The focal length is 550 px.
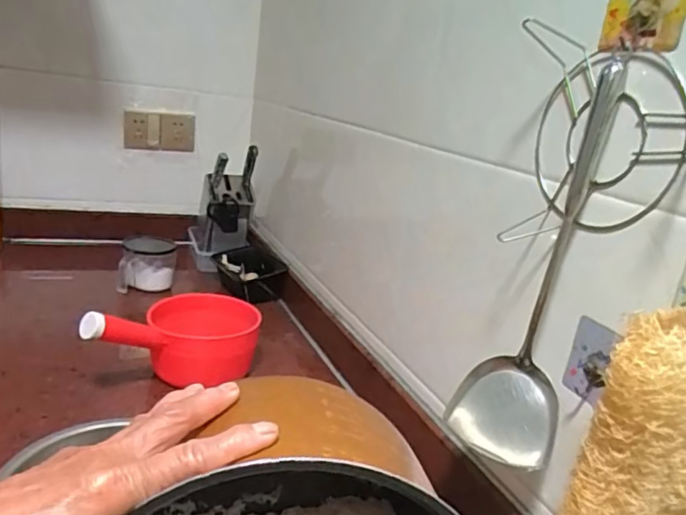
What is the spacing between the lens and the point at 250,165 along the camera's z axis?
54.84 inches

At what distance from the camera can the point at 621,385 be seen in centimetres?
34.8

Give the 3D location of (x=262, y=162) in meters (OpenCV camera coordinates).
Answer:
(-0.215, -0.256, 1.486)

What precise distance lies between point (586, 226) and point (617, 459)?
20.3 cm

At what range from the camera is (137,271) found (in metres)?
1.22

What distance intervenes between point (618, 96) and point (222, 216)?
1048 millimetres

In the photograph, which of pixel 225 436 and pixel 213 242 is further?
pixel 213 242

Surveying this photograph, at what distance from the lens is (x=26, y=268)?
1504 mm

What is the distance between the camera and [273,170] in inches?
58.82

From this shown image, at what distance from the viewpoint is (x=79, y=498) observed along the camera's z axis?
0.23 metres

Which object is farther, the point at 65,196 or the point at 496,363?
the point at 65,196

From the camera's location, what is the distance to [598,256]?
48.5 centimetres

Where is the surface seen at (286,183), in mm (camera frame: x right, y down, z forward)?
(-154, -202, 1515)

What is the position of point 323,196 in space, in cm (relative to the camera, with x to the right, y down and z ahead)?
(-5.2, -16.9, 151.8)

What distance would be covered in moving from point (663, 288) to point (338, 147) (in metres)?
1.06

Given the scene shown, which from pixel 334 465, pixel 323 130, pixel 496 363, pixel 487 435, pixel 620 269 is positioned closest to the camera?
pixel 334 465

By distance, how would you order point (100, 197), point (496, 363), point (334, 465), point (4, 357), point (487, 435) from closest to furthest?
1. point (334, 465)
2. point (496, 363)
3. point (487, 435)
4. point (4, 357)
5. point (100, 197)

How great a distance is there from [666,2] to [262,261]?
39.68 inches

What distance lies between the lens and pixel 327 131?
4.525ft

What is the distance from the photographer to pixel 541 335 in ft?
1.75

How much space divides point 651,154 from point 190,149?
52.75 inches

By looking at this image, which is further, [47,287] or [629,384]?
[47,287]

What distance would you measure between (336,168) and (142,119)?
22.19 inches
